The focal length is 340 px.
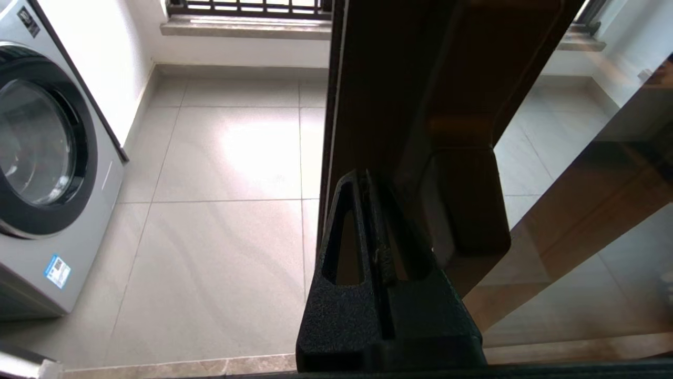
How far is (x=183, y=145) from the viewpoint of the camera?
155.5 centimetres

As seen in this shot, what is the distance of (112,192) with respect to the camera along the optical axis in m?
1.295

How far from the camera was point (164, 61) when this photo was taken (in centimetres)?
179.4

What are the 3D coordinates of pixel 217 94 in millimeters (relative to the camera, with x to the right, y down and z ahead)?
(-603, -495, 1775)

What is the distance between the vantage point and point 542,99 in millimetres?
1965

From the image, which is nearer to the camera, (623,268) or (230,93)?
(623,268)

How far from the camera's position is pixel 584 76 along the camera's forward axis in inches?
81.44

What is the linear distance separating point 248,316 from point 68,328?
0.553 meters

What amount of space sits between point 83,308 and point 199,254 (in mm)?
380

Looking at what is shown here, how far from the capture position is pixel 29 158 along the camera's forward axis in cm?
89.1

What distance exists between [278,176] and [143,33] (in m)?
0.992

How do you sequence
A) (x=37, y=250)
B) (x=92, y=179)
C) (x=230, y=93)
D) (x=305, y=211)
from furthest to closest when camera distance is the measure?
(x=230, y=93) > (x=305, y=211) > (x=92, y=179) > (x=37, y=250)

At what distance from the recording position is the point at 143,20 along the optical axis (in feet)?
5.308

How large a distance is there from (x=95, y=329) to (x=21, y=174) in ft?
1.728

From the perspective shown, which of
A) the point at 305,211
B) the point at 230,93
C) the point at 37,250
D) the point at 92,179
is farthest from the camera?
the point at 230,93

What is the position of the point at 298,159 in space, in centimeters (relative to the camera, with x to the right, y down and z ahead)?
(-16.2, -14.0, 156.8)

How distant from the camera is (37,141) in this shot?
3.034ft

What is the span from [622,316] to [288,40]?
1.860 metres

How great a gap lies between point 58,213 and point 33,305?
0.277 m

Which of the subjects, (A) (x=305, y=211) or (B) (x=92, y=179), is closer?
(B) (x=92, y=179)

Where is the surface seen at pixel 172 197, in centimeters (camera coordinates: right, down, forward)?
(-65.4, 3.0, 138.5)

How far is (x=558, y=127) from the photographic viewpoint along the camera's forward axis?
5.990ft

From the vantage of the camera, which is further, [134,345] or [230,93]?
[230,93]
